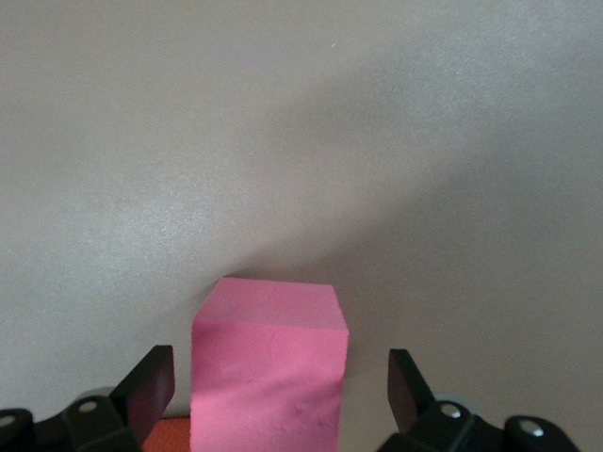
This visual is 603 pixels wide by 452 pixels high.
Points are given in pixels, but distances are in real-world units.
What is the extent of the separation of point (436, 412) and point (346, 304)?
0.097 m

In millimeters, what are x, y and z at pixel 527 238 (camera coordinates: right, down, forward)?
(120, 5, 195)

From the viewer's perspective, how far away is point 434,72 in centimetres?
18.1

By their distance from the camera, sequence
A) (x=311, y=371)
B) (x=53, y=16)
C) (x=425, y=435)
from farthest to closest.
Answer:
(x=53, y=16) → (x=311, y=371) → (x=425, y=435)

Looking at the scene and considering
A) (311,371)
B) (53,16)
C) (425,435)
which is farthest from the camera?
(53,16)

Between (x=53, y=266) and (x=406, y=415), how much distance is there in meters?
0.188

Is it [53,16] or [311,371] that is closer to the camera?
[311,371]

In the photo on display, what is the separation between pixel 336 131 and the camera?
7.28 inches

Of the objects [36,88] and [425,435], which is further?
[36,88]

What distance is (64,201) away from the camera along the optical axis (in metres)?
0.188

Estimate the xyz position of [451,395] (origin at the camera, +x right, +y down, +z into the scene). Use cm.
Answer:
(8.4, 9.5, 20.7)

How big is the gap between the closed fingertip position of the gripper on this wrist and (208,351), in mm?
39

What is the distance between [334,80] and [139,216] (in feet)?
0.398

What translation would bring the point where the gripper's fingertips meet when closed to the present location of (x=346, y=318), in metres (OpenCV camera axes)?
(0.033, -0.014, 0.036)

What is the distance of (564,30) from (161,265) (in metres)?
0.236

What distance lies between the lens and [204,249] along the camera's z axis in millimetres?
193

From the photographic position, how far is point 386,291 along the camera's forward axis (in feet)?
0.651

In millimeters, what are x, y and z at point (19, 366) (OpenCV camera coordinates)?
(-159, 76, 202)

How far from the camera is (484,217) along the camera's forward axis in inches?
7.59

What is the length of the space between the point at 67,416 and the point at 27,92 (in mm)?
161

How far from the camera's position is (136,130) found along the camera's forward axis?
183 millimetres

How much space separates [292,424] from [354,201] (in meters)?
0.107

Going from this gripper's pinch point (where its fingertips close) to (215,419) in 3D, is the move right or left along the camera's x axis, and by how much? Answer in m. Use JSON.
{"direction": "left", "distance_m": 0.025}

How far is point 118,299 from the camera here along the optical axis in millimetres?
197

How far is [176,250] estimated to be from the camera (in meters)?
0.193

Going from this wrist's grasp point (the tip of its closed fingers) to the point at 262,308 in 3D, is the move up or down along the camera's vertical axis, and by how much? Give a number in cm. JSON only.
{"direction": "up", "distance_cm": 2.9}

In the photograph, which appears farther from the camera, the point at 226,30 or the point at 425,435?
the point at 226,30
